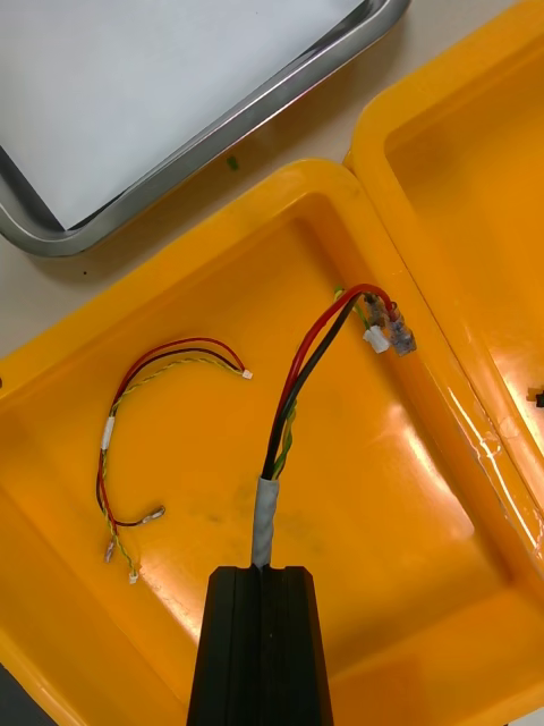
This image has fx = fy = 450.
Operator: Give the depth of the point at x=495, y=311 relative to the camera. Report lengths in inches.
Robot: About 11.0 in
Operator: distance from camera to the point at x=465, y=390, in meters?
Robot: About 0.223 m
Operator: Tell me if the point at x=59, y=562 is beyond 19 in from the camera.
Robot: No
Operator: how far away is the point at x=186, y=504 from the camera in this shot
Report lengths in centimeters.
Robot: About 30.4 cm
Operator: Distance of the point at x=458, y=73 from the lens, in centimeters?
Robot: About 19.2 cm
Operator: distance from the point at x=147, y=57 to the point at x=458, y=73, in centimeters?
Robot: About 16.3 cm
